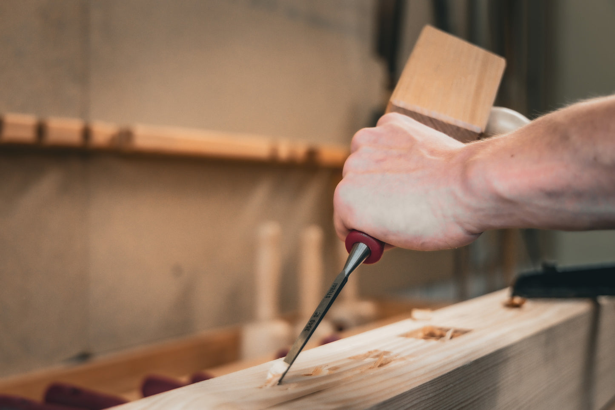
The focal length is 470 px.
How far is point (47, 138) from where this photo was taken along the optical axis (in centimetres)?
72

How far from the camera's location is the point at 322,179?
131 cm

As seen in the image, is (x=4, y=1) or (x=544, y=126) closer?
(x=544, y=126)

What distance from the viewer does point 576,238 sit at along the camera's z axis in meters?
1.92

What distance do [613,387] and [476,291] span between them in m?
1.17

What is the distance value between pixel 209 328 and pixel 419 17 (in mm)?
1191

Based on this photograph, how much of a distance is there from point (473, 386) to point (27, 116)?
748 millimetres

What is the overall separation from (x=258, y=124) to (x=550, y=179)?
92 centimetres

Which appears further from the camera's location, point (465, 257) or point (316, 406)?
point (465, 257)

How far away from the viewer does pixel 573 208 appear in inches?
10.5

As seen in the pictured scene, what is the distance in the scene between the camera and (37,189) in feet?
2.54

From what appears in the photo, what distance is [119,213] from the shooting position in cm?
88

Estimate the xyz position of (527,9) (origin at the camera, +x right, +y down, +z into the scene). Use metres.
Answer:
(0.83, -0.74, 1.76)

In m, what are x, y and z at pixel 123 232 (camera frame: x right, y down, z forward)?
(-0.35, 0.05, 0.89)

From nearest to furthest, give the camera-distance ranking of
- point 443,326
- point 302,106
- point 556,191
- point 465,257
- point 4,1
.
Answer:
point 556,191
point 443,326
point 4,1
point 302,106
point 465,257

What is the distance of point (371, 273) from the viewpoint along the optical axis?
143 cm

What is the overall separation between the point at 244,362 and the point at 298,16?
2.83 feet

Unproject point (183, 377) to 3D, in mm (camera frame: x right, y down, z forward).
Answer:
(-249, 345, 935)

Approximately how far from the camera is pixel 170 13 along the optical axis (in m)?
0.94

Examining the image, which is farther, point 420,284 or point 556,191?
point 420,284

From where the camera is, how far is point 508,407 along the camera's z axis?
370mm

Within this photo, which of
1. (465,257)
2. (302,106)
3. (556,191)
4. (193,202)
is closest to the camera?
(556,191)

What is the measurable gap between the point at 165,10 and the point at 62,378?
704 millimetres
